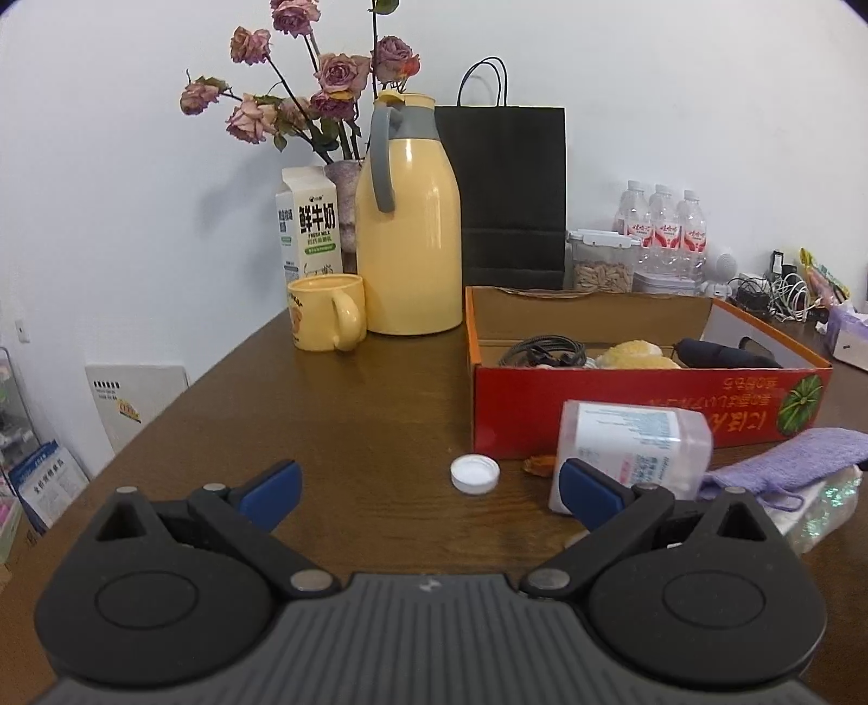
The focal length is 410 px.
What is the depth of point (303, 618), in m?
0.049
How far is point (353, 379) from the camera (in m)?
0.403
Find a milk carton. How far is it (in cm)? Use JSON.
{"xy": [310, 228], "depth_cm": 54.9}
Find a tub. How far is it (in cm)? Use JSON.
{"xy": [630, 450], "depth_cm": 18.2}
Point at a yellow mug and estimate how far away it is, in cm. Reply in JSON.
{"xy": [326, 312], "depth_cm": 45.4}
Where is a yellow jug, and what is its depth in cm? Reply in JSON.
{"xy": [407, 239], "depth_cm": 47.3}
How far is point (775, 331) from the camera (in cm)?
31.0
